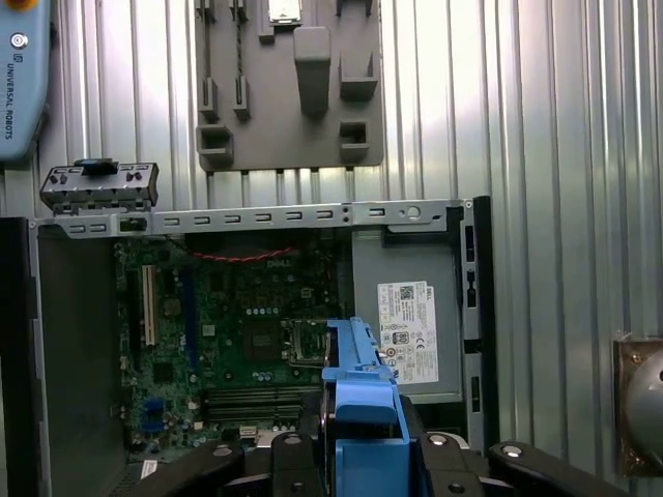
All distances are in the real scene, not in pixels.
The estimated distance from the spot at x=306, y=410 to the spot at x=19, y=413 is 28 cm.
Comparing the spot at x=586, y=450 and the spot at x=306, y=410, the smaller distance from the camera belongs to the spot at x=306, y=410.
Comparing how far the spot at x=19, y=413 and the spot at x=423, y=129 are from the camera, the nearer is the spot at x=19, y=413.
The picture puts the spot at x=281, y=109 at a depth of 46 cm.
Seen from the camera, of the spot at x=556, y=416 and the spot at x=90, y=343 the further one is the spot at x=556, y=416.
